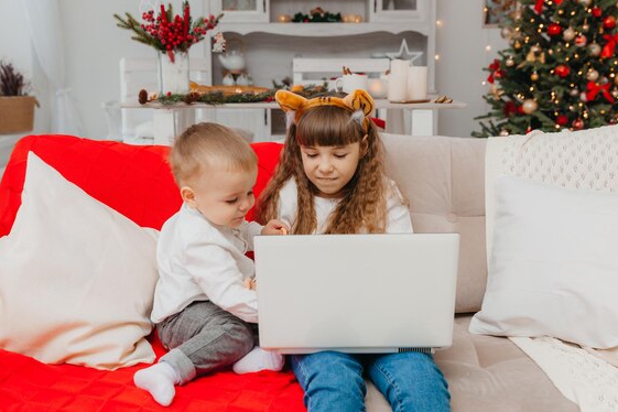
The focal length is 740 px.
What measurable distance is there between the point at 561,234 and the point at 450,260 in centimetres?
51

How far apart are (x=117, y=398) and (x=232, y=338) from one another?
0.85ft

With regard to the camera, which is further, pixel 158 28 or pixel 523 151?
pixel 158 28

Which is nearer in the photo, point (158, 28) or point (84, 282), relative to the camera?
point (84, 282)

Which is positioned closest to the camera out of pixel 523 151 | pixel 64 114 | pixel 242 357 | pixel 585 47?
pixel 242 357

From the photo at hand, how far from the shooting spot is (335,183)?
176 cm

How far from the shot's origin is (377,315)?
1308 millimetres

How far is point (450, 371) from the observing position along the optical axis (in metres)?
1.52

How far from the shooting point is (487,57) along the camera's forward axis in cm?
518

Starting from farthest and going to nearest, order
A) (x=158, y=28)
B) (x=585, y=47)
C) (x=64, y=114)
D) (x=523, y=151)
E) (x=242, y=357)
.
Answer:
(x=64, y=114), (x=585, y=47), (x=158, y=28), (x=523, y=151), (x=242, y=357)

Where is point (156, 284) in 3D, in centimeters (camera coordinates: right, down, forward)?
(-35, 18, 170)

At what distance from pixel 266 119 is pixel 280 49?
59 centimetres

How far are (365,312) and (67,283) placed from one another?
2.23 feet

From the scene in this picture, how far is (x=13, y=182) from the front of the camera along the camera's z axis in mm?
1860

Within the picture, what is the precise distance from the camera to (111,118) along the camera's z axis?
4442mm

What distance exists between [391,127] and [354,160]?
4.86 feet

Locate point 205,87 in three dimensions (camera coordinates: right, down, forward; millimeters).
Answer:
(-457, -523, 3263)

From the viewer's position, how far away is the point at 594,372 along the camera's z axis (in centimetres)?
149

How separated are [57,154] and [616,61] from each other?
3.06m

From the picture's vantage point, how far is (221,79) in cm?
506

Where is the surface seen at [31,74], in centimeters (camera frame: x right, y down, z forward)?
(-167, -79, 443)

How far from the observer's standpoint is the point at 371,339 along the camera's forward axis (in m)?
1.33
